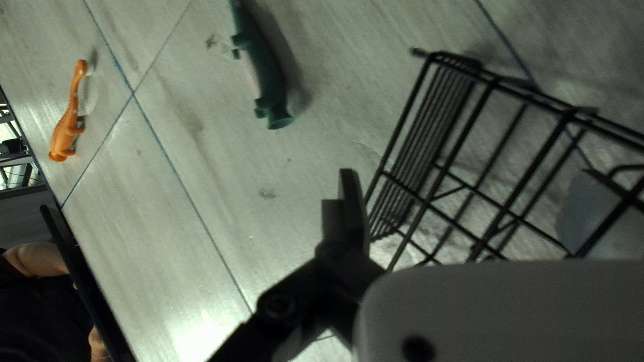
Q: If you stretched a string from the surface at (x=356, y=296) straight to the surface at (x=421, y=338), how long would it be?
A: 2.7 cm
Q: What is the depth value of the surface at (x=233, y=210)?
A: 34.1 cm
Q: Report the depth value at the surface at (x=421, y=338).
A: 7.0 cm
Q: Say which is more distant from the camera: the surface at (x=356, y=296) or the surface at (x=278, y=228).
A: the surface at (x=278, y=228)
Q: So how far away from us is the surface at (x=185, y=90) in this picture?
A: 33.8 cm
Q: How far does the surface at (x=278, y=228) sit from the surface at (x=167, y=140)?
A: 15.7 cm
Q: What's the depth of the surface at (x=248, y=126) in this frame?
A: 30.4 cm
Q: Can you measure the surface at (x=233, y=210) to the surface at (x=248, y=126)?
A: 8.5 cm
